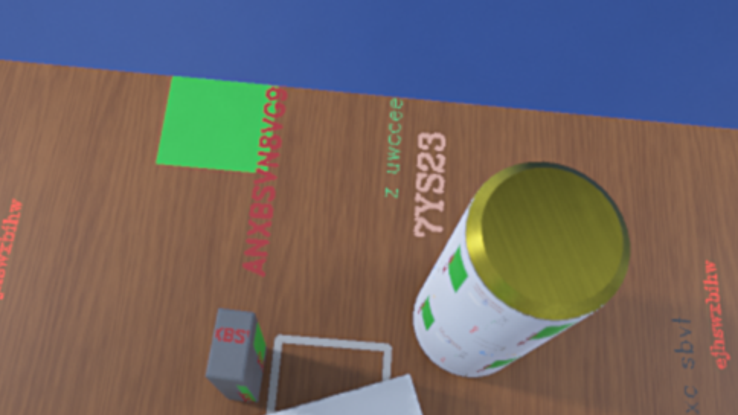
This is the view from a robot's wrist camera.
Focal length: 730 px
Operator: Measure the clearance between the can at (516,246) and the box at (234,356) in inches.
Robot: Around 2.8 in
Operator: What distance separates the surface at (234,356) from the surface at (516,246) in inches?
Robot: Around 4.3 in
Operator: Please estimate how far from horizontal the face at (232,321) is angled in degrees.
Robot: Around 0°
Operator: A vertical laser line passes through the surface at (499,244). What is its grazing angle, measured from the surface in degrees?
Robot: Around 90°
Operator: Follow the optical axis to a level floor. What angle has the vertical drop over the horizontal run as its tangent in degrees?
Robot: Around 69°
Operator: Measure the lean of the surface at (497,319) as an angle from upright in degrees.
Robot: Around 0°
